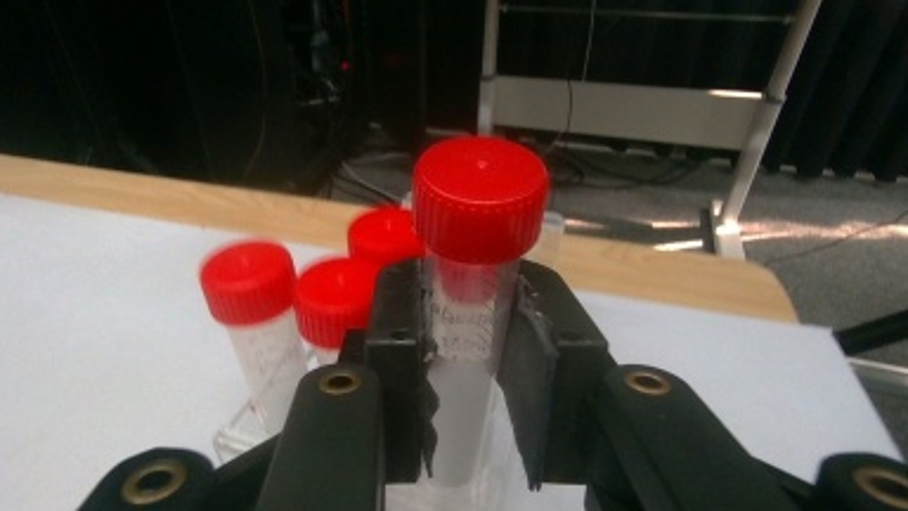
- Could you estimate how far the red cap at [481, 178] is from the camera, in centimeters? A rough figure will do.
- It's roughly 6cm from the lens.
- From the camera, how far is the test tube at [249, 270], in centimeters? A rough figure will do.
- The test tube at [249, 270] sits about 11cm away.
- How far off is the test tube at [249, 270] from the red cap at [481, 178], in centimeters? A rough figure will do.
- Roughly 7cm in a straight line.
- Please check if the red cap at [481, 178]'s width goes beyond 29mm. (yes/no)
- no
